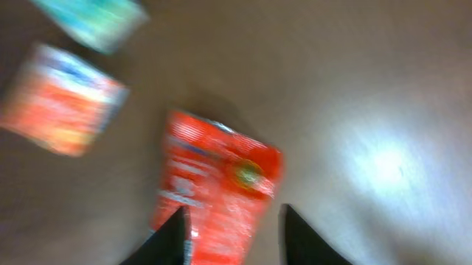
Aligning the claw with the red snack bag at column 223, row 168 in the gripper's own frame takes 11 millimetres to the left and 53 millimetres down.
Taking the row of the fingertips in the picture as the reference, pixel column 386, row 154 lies above it.
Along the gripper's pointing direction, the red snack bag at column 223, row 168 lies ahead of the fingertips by 112 millimetres.
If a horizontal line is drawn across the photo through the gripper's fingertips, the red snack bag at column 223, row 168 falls above it.
